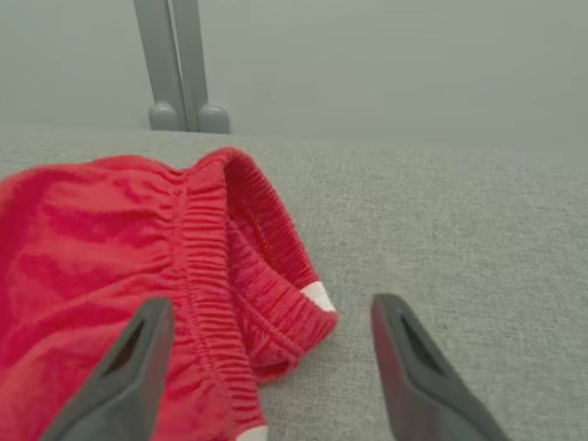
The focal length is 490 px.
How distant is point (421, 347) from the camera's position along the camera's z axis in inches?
3.74

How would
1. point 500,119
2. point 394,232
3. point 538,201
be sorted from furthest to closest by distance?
point 500,119 > point 538,201 > point 394,232

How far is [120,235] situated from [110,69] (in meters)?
0.54

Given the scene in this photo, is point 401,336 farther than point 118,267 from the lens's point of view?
No

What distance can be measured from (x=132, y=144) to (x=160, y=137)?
0.02m

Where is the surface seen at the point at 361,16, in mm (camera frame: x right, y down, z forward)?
(73, -221, 567)

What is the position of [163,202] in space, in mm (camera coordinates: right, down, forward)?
(-45, -6, 167)

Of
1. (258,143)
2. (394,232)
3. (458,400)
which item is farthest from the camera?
(258,143)

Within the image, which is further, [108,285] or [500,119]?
[500,119]

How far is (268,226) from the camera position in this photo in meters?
0.20

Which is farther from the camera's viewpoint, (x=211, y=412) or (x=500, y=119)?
(x=500, y=119)

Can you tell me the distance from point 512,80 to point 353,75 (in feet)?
0.58

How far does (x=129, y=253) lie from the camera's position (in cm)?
15.0

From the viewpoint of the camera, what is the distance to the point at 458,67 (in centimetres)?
59.1

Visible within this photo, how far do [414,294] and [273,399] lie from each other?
77mm

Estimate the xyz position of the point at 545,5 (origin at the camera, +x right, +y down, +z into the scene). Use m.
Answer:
(0.257, -0.219, 0.546)

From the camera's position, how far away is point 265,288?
0.16m

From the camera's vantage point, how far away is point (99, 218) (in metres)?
0.16

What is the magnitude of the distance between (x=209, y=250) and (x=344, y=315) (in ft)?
0.22

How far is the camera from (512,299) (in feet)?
0.67

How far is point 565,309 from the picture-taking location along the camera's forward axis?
0.20 metres

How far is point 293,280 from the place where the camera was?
194 mm

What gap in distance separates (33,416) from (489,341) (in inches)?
6.15
